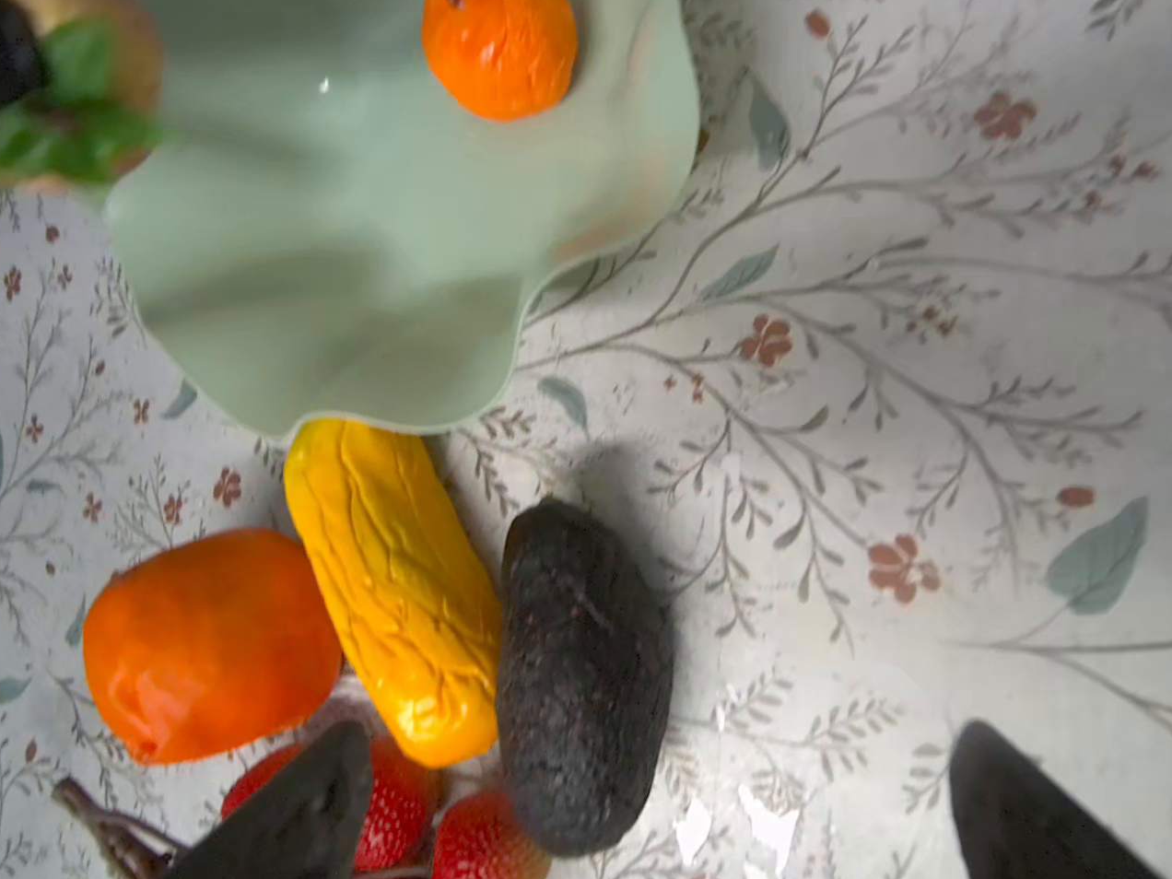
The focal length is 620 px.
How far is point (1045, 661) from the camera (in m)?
0.168
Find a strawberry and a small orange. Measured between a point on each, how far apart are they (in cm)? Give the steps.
Strawberry: at (487, 875), depth ~ 18.5 cm
Small orange: at (500, 42), depth ~ 19.3 cm
Gap in the image plane ~ 23.7 cm
Depth gap = 19.3 - 18.5 = 0.8 cm
Total distance = sqrt(gap in the image plane**2 + depth gap**2) = sqrt(23.7**2 + 0.8**2) = 23.7 cm
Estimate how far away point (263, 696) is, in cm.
20.5
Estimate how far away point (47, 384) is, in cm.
32.2
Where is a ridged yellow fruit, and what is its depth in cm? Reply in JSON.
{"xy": [408, 591], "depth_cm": 19.4}
